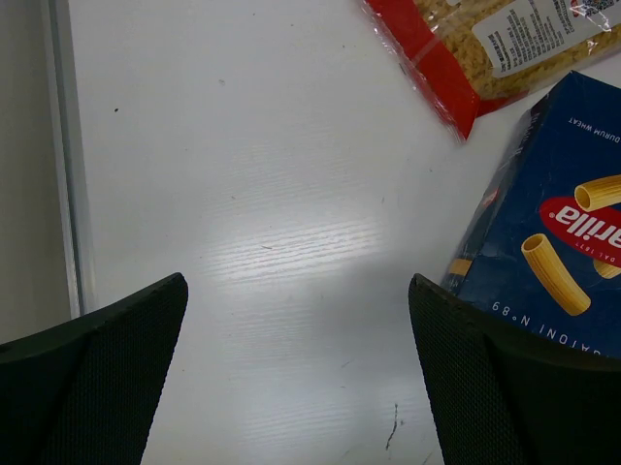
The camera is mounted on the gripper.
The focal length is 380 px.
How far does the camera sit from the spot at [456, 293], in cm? 27.3 centimetres
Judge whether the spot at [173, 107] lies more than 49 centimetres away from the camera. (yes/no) no
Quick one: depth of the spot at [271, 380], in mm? 347 millimetres
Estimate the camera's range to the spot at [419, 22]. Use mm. 325 millimetres
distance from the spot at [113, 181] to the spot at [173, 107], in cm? 9.5 centimetres
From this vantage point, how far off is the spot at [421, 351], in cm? 12.9 centimetres
